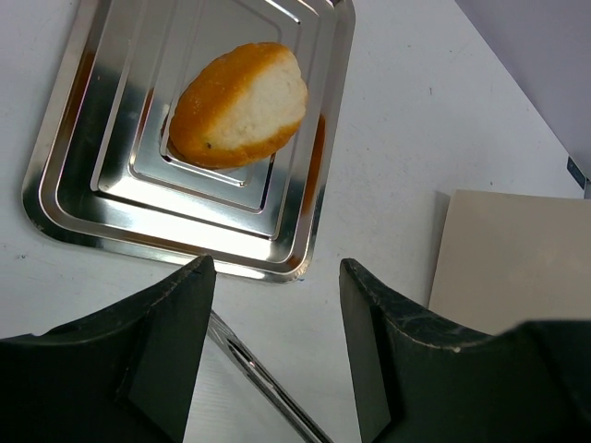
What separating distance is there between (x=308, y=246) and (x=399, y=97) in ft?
0.826

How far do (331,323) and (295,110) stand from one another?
23.8 centimetres

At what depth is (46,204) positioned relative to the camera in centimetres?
26.5

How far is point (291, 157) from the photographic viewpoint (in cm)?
38.9

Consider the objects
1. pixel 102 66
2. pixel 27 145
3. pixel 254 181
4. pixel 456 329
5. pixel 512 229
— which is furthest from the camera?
pixel 512 229

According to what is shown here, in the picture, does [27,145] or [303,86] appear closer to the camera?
[27,145]

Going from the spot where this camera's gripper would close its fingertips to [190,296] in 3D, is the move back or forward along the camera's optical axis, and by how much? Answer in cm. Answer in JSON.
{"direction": "back", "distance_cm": 3.3}

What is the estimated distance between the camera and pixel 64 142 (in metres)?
0.273

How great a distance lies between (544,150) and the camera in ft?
2.409

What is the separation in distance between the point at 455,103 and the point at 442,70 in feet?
0.180

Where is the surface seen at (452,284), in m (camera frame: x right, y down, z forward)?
(0.219, 0.080, 0.481)

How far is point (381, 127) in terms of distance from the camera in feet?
1.533

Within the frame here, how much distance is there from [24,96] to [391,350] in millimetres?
310

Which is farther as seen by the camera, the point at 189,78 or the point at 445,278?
the point at 445,278

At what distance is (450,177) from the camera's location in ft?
1.793

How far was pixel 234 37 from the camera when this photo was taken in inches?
14.04

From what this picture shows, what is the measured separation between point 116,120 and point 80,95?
0.100 ft

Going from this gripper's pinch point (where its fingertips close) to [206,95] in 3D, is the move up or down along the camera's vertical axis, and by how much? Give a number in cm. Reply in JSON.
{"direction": "up", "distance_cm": 12.1}

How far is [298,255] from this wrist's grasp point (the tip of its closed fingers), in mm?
240

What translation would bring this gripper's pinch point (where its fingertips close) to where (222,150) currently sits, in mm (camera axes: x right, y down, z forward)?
(-50, -79, 155)

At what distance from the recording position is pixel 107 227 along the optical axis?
11.44 inches

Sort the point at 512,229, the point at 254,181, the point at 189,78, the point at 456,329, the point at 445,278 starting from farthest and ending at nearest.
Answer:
1. the point at 445,278
2. the point at 512,229
3. the point at 254,181
4. the point at 189,78
5. the point at 456,329

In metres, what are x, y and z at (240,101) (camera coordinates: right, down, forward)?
(-0.039, -0.099, 0.292)

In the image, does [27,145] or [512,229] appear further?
[512,229]

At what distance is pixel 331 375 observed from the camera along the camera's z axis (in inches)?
16.26

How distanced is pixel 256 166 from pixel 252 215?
0.164 ft

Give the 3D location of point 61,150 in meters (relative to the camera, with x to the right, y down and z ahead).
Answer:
(-0.172, -0.056, 0.272)
